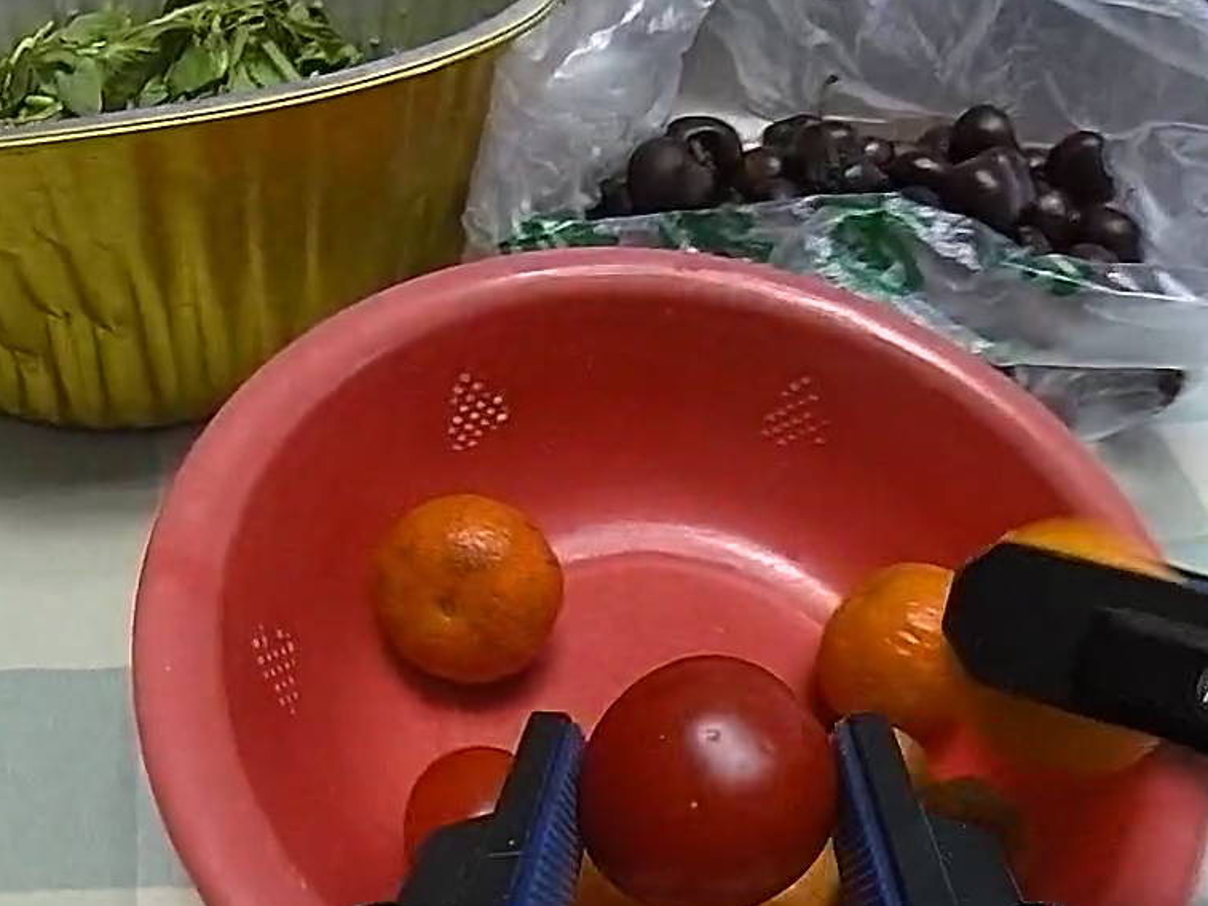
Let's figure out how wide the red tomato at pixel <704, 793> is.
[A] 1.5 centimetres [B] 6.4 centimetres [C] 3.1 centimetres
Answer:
C
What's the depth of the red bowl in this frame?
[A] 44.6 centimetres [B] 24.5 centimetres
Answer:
B
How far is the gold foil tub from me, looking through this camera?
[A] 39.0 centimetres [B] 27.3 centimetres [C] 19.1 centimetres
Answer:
C
